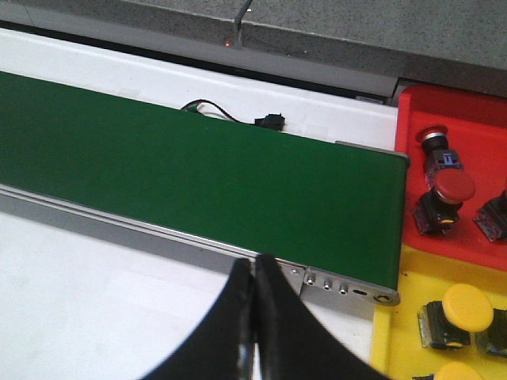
Seen from the wrist camera, if the red-capped push button at (455, 186) were carried over to a box held by the gripper, which way would the red-capped push button at (455, 186) move, left or right?
left
If this photo were printed and then turned round through a full circle, which side would the yellow button at (467, 306) be on, left or right?
right
To move the yellow button at (467, 306) farther from the middle of the picture, which way would it have to go, right or left?
right
